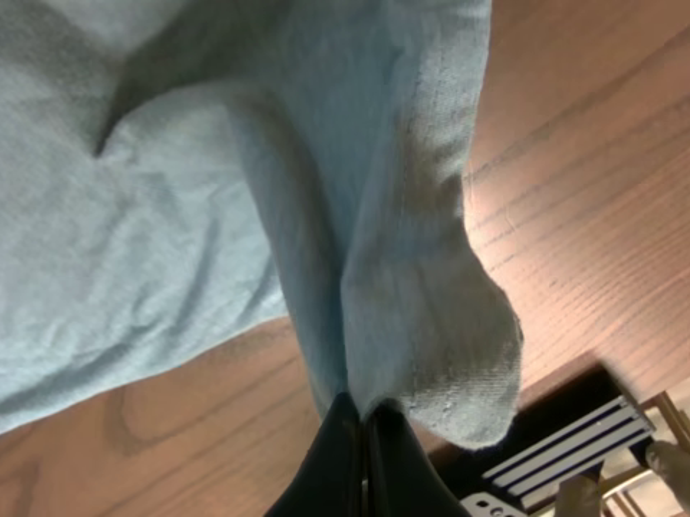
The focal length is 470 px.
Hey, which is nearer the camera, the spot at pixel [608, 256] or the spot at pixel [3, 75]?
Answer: The spot at pixel [3, 75].
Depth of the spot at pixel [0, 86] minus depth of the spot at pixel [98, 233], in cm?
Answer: -3.3 cm.
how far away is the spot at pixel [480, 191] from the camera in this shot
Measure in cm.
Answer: 19.4 cm.
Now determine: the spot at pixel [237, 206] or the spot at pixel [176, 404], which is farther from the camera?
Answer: The spot at pixel [176, 404].
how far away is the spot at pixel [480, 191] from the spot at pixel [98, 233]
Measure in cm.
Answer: 15.2 cm.
